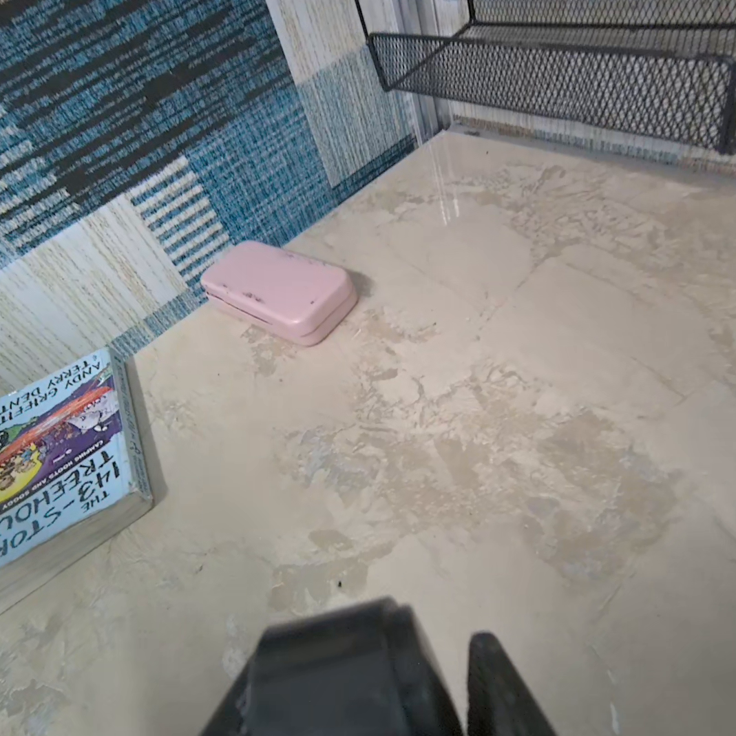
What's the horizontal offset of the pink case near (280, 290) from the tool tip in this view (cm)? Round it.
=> 7 cm to the left.
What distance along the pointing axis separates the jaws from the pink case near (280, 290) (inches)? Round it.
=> ~13 in.
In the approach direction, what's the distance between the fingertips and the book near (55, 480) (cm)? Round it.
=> ~22 cm.
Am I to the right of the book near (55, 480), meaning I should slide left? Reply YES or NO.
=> YES.
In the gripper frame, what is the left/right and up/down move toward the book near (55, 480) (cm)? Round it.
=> 23 cm to the left, 11 cm down.
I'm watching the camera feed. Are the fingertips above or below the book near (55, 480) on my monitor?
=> Below.
